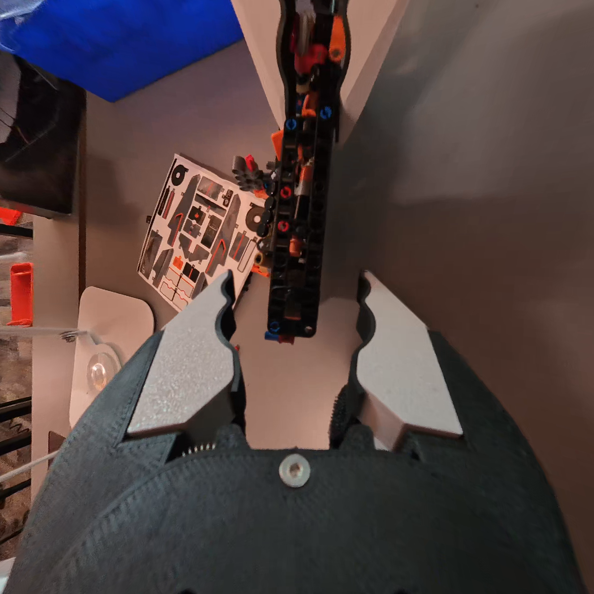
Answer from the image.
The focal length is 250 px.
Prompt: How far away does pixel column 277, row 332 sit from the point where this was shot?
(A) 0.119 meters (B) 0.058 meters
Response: A

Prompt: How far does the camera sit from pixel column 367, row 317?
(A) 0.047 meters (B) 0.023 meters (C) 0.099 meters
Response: C

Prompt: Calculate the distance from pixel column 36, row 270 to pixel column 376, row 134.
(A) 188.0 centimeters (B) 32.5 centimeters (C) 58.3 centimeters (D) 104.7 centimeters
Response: C

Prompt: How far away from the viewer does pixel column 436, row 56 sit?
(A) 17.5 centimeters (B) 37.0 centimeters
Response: A

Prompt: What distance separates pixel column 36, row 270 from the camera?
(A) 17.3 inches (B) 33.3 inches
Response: A

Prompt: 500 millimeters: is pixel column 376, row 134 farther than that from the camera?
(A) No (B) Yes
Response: A

